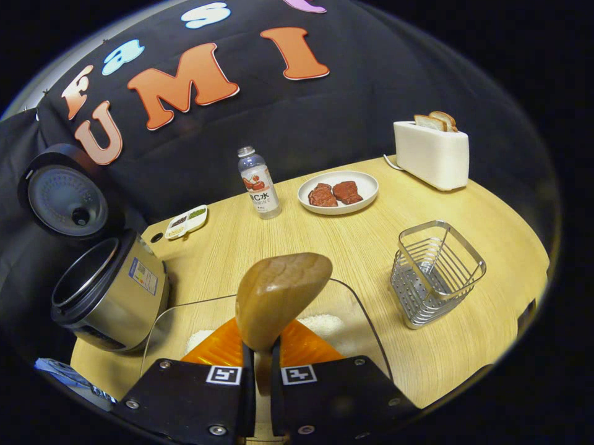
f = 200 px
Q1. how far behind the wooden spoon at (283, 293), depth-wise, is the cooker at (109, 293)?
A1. roughly 8.1 cm

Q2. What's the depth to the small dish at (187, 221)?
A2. roughly 55.3 cm

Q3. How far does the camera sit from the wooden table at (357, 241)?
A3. roughly 33.6 cm

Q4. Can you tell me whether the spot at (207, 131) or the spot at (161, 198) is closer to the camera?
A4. the spot at (207, 131)

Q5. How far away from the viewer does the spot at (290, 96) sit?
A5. roughly 50.8 cm

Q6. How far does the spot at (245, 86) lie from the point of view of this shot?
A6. roughly 46.5 cm

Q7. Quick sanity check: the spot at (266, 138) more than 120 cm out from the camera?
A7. no

